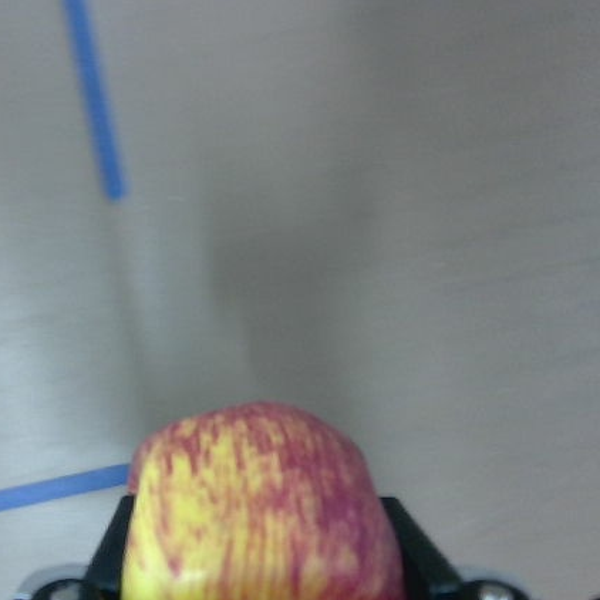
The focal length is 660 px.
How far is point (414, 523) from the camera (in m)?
0.13
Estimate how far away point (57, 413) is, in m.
0.30
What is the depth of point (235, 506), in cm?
11.3
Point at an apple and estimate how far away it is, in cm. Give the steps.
Location: (262, 552)
Edges: (130, 530), (391, 530)
Size in pixels = 391 - 130 = 261 px
Actual size ≈ 4.7 cm
Distance from the camera = focal length * actual size / size in pixels = 660 * 4.7 / 261 = 11.9 cm
